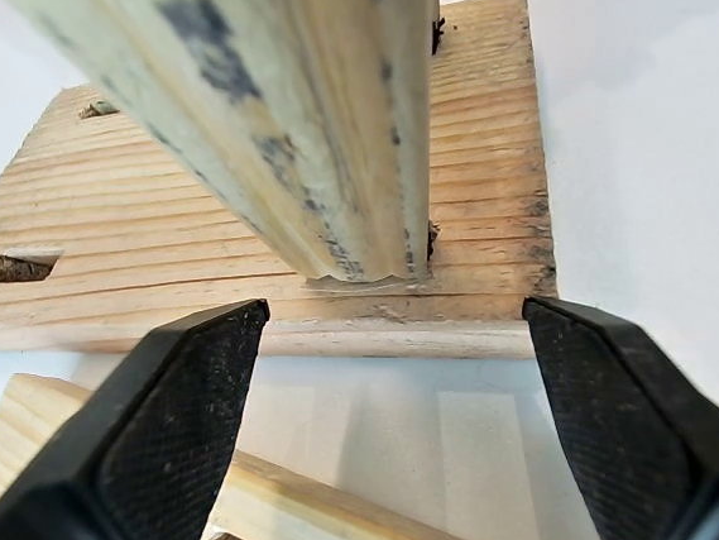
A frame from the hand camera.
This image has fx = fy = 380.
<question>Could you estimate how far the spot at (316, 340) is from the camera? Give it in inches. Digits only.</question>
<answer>4.7</answer>
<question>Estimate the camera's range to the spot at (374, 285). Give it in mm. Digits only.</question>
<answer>107</answer>
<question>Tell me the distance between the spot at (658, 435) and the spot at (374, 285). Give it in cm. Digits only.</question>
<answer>7.0</answer>
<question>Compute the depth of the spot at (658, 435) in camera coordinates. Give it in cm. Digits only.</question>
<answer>5.2</answer>
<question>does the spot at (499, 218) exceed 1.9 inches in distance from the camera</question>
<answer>Yes</answer>
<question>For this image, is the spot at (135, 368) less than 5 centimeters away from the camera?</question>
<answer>No</answer>
